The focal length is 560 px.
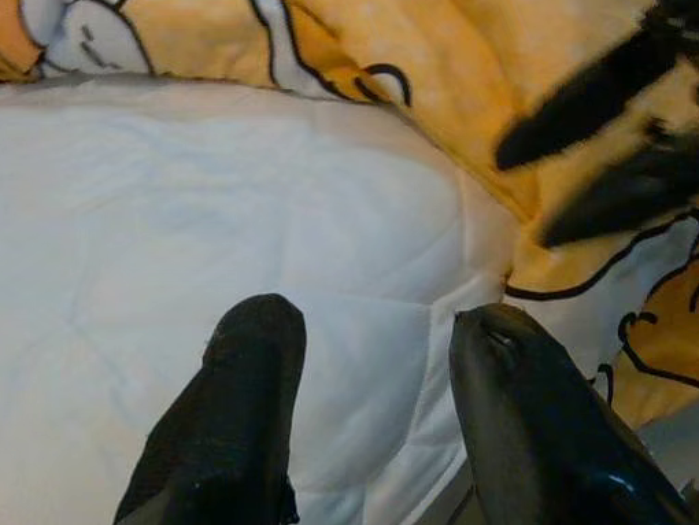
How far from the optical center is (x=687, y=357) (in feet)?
1.401

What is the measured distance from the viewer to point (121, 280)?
1.075 ft

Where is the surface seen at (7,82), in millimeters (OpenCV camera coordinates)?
(-298, -157, 483)

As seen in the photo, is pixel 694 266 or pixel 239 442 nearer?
pixel 239 442

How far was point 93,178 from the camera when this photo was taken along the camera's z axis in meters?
0.387

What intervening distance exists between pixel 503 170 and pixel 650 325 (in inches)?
7.30

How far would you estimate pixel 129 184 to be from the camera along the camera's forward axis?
0.378m

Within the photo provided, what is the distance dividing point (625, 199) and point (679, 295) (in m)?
0.248

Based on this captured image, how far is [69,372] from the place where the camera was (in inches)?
11.62

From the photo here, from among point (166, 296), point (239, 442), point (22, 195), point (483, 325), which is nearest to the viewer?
point (239, 442)

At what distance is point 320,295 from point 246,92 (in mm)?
186

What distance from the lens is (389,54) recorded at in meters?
0.363

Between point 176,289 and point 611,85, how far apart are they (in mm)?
245

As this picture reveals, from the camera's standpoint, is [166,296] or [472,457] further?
[166,296]

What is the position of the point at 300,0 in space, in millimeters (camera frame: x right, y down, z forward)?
(-34, -183, 397)

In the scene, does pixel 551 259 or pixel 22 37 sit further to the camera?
pixel 22 37

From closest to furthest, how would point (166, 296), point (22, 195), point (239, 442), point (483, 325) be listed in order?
point (239, 442)
point (483, 325)
point (166, 296)
point (22, 195)

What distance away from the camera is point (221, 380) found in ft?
0.235

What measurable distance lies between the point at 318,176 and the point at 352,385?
0.443ft

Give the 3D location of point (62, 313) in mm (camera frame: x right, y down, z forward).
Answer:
(-167, 30, 319)

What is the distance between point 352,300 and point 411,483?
11.3 centimetres

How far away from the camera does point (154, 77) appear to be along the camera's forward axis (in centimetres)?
44.5

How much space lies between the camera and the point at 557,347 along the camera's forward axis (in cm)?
8.2
